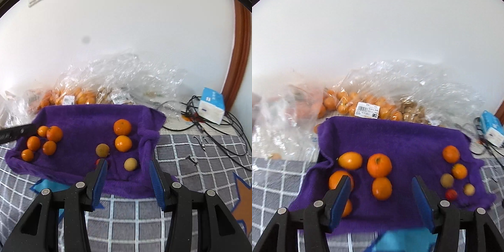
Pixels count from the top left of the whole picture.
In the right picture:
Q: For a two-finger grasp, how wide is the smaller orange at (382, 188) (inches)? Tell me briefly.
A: Maybe 1.3 inches.
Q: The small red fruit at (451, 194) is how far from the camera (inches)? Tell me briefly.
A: Close to 8.2 inches.
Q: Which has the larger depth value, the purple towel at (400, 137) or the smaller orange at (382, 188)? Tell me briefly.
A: It's the purple towel.
